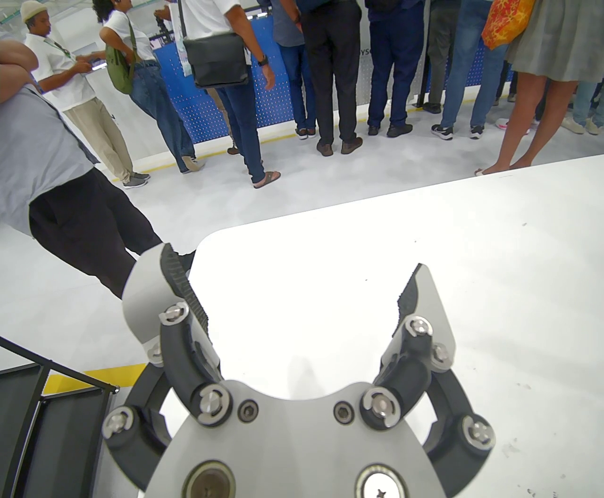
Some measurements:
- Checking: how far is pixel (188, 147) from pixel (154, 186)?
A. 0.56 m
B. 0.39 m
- A
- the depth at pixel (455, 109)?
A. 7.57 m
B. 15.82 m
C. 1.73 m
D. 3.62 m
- C
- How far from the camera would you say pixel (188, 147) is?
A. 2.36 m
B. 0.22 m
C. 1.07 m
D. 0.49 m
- A
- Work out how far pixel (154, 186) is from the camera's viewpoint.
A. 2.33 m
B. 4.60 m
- A
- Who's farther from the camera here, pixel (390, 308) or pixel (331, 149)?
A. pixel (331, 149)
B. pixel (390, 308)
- A
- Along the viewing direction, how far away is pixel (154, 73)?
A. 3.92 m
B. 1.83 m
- B
